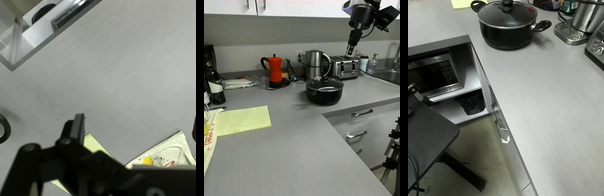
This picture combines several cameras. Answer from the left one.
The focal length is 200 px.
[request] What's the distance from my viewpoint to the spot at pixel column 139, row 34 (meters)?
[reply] 0.476 m
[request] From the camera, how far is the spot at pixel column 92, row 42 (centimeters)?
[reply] 45.7 cm
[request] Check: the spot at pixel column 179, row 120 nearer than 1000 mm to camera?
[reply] yes
